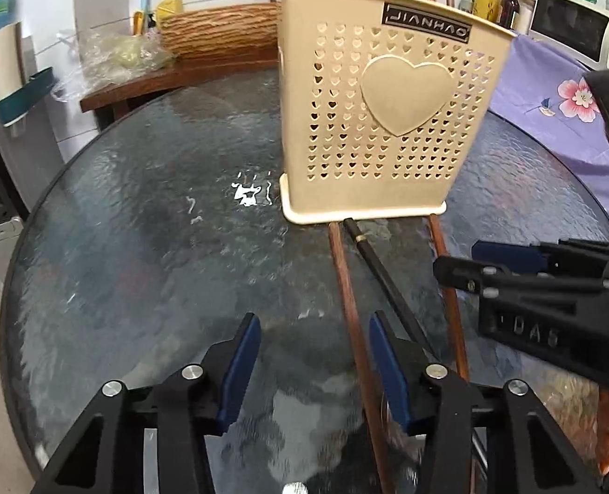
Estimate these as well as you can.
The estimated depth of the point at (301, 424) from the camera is 116 millimeters.
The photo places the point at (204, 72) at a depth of 531 millimeters.
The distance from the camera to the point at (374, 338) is 111 millimeters.
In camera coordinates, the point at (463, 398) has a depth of 60 millimeters.
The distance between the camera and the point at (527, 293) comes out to 79 millimeters.
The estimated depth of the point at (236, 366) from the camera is 86 millimeters.
